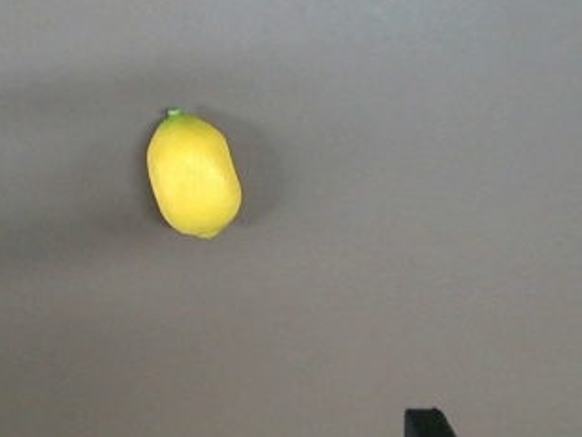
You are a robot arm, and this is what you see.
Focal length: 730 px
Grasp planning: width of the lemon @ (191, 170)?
5.8 cm
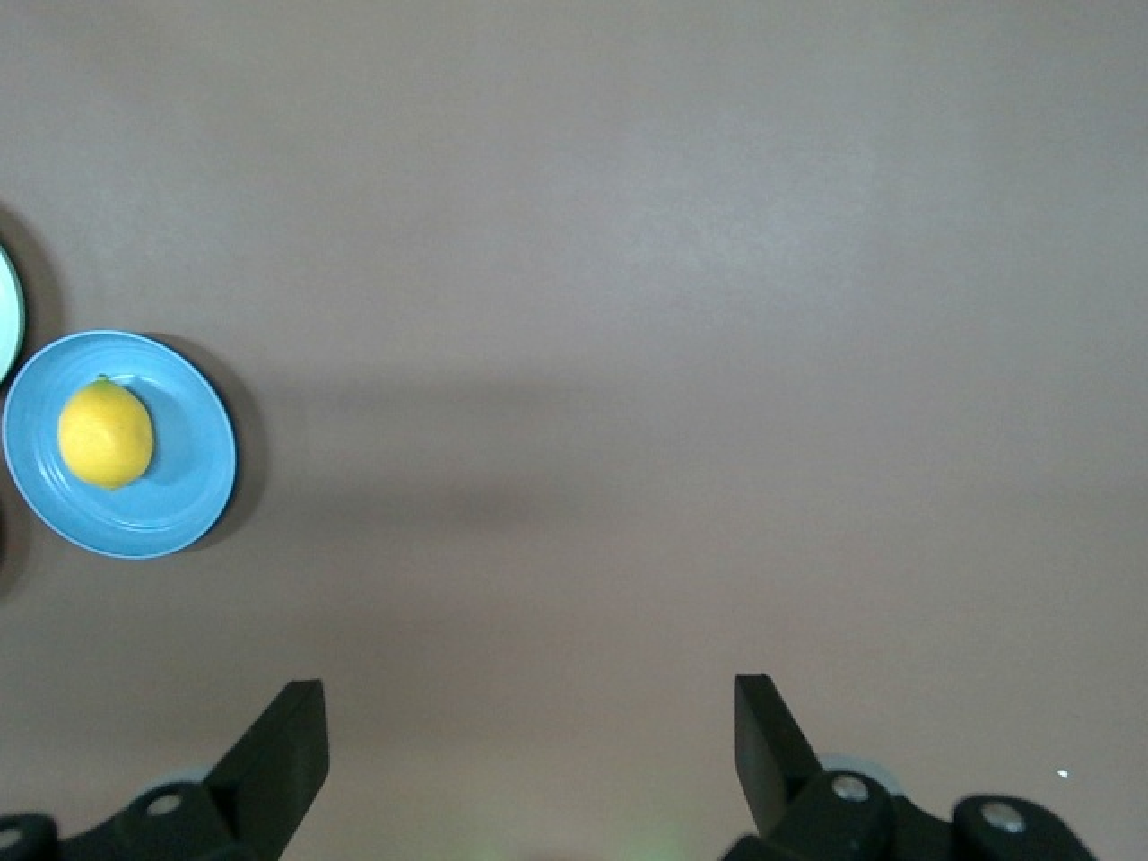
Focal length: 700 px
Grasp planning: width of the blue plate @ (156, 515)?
19.8 cm
